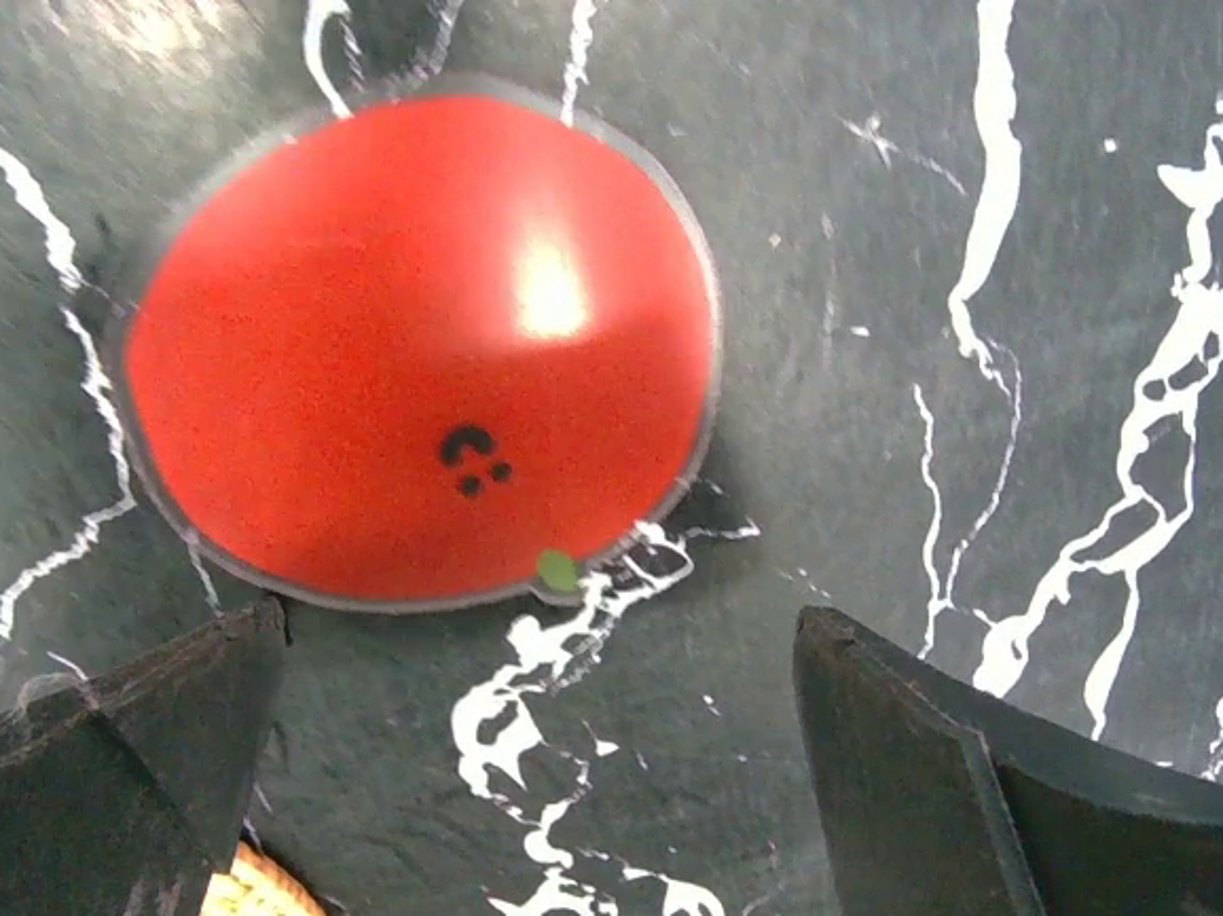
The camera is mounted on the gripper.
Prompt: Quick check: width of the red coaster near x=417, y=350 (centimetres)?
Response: 8.8 cm

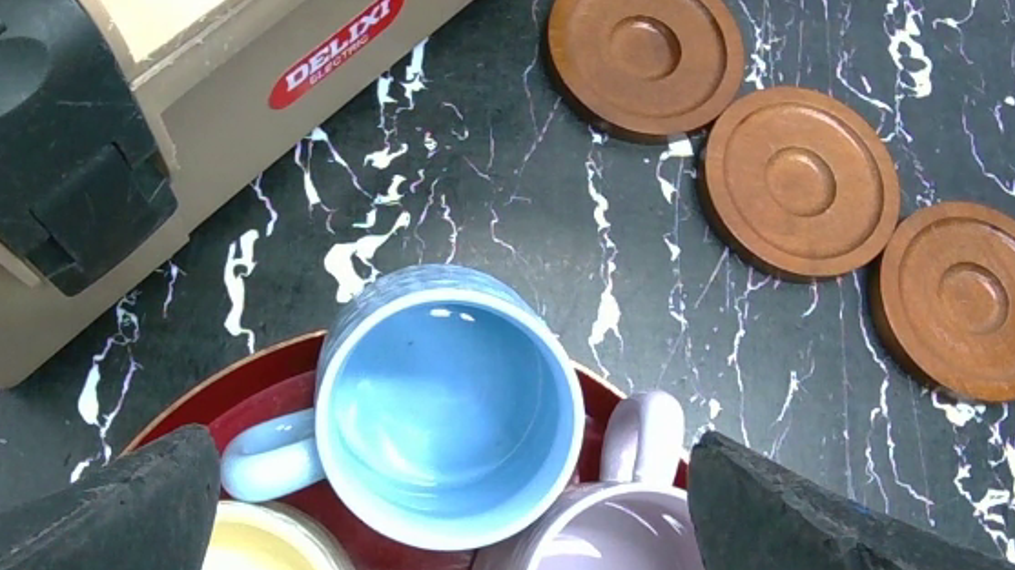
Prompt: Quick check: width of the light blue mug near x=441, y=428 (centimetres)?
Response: 9.1 cm

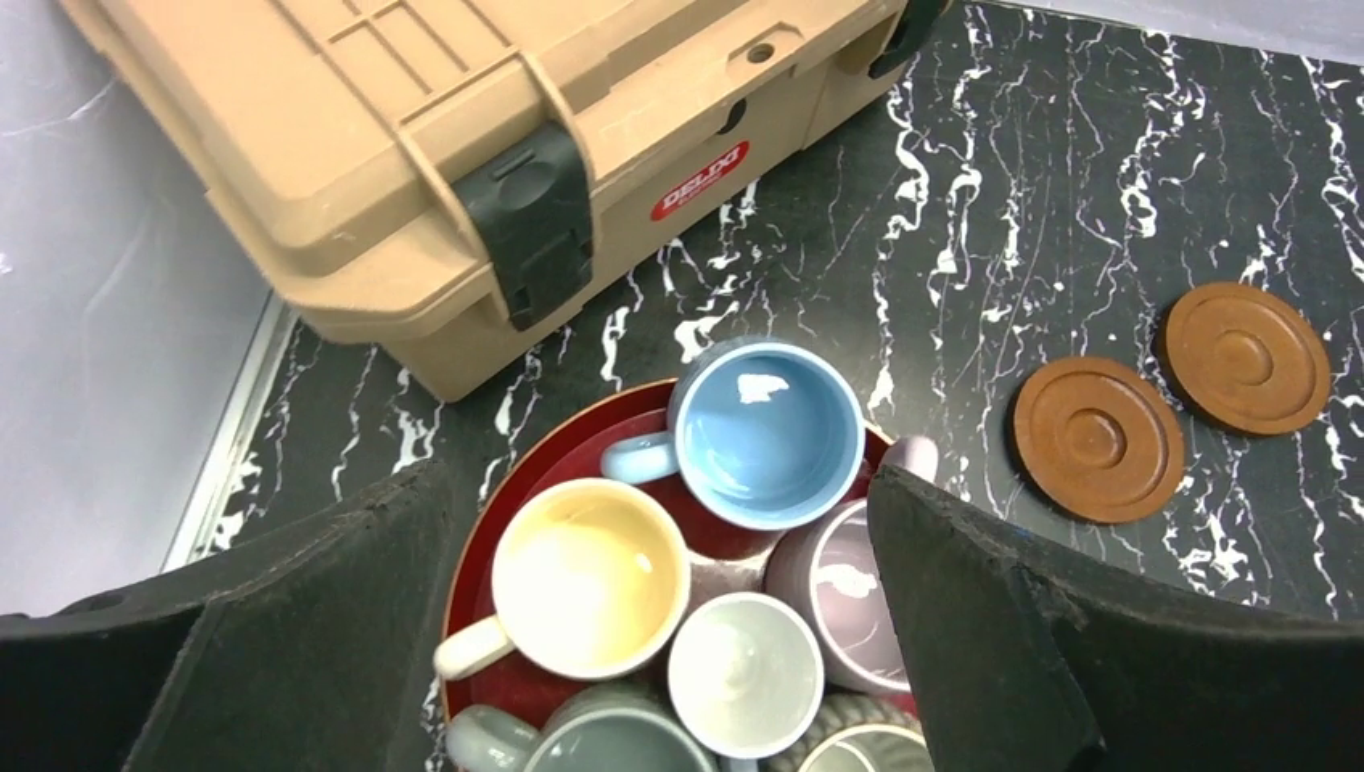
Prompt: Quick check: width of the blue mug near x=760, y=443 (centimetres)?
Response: 9.5 cm

